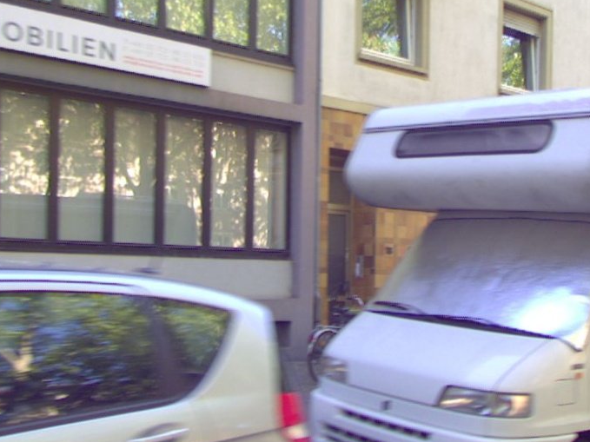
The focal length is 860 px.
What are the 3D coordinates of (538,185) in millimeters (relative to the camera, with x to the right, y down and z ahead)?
(1509, -208, 5302)

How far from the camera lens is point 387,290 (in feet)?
20.6

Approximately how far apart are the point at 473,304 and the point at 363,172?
1351 millimetres

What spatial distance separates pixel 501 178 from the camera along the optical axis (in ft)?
18.0

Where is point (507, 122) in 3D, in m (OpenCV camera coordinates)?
(1.36, -0.61, 5.53)

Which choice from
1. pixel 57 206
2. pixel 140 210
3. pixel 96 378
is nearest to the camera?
pixel 96 378

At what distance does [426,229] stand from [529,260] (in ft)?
3.17

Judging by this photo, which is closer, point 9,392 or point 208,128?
point 9,392

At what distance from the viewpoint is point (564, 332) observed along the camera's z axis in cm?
533

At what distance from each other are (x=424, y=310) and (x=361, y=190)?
1104mm

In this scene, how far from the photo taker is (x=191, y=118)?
1236cm

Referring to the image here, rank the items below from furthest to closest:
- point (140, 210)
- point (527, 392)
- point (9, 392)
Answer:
point (140, 210) > point (527, 392) > point (9, 392)

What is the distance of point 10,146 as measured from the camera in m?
10.8

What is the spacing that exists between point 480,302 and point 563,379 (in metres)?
0.89

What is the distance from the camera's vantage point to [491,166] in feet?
18.1

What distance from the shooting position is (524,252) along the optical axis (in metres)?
5.90

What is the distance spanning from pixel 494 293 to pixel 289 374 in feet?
8.21

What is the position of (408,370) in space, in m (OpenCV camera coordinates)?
(0.71, 0.89, 5.27)

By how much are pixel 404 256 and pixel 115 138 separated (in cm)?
621

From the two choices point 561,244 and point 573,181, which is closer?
point 573,181

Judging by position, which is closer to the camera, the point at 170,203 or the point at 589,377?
the point at 589,377

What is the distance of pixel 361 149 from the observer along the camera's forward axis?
6.48m

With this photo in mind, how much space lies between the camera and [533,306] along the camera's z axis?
541 centimetres
